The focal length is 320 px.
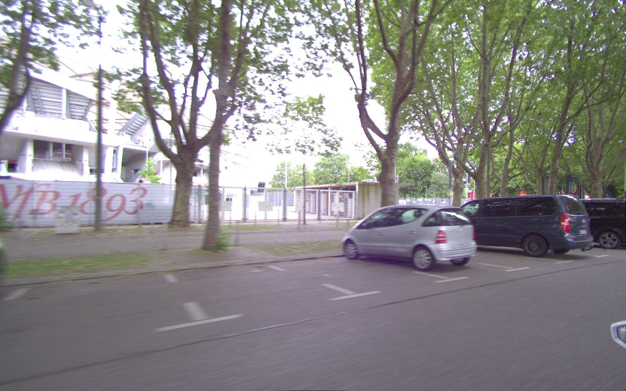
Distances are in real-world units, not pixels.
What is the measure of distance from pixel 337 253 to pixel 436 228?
3.88 meters

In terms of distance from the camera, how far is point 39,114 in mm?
61884

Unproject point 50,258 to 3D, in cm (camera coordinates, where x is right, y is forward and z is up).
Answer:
(-708, 857, -155)

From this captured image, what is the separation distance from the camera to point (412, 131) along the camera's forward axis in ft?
90.4

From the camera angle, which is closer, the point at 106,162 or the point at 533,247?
the point at 533,247

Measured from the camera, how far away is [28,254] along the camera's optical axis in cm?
893

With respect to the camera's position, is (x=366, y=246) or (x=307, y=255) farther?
(x=307, y=255)

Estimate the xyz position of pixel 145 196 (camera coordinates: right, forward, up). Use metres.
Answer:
(-10.85, 20.50, 0.06)

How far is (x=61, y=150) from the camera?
58494mm

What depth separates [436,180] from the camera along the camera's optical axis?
72.4m

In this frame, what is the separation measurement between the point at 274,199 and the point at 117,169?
2236 inches

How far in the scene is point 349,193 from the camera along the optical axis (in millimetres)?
28688

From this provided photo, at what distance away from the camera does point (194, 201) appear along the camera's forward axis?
74.4 ft

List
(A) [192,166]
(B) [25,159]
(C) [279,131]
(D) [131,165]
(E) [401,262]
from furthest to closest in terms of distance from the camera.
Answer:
1. (D) [131,165]
2. (B) [25,159]
3. (C) [279,131]
4. (A) [192,166]
5. (E) [401,262]

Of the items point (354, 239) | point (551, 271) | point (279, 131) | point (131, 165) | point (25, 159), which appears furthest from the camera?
point (131, 165)

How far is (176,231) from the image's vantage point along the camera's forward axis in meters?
14.7

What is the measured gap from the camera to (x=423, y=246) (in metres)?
7.58

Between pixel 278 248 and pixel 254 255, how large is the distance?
1534 millimetres

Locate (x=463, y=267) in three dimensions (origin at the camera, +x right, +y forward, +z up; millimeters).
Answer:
(3540, 7695, -1616)

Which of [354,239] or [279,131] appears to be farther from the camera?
[279,131]

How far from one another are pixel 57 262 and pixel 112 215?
12.9 m

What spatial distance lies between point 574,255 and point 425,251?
19.0 ft

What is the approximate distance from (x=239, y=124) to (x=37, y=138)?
55.4 metres
